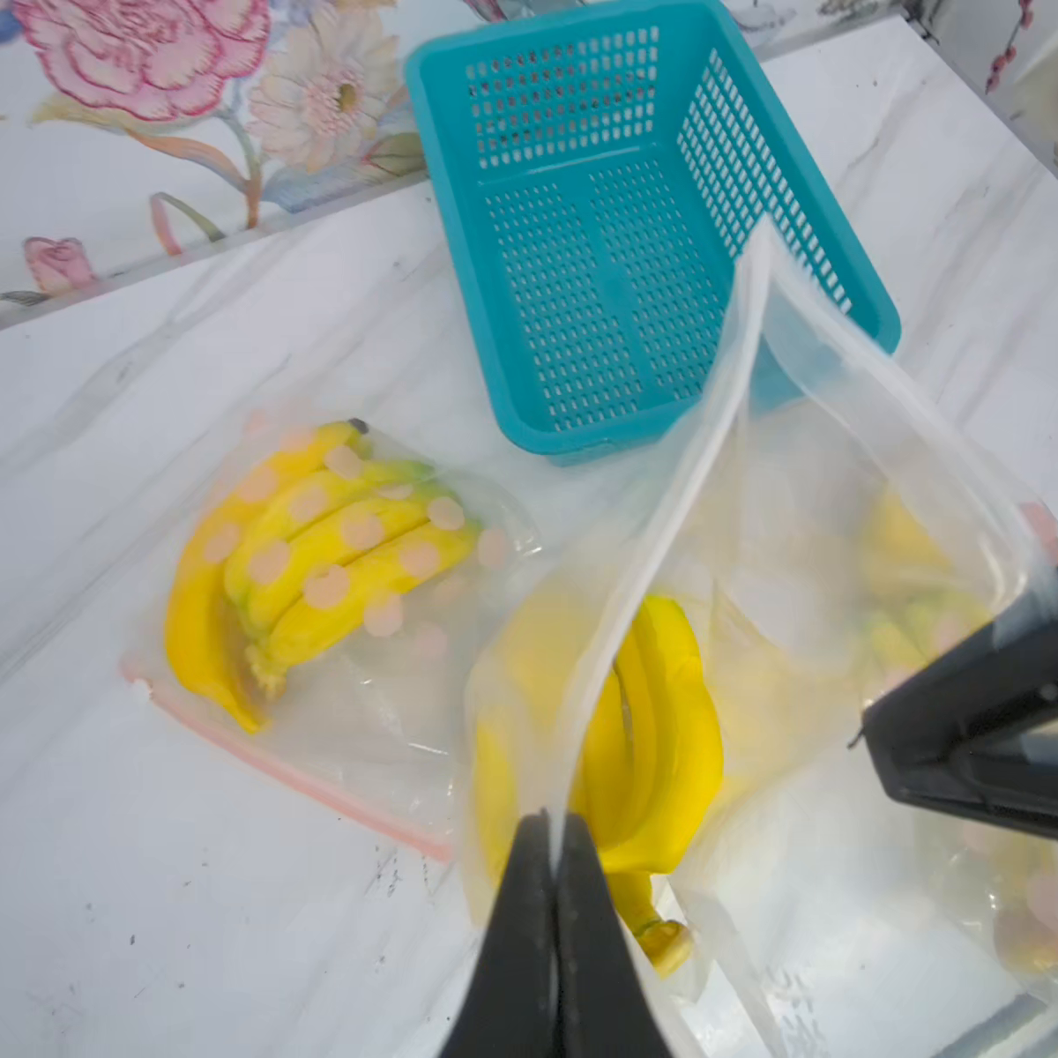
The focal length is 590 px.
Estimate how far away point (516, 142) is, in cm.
52.4
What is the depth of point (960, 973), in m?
0.346
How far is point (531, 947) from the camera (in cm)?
6.8
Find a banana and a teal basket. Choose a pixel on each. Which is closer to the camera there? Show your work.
Banana: pixel (429, 548), depth ≈ 35.5 cm
Teal basket: pixel (611, 141), depth ≈ 54.8 cm
Compare the depths: 35.5 < 54.8
Answer: banana
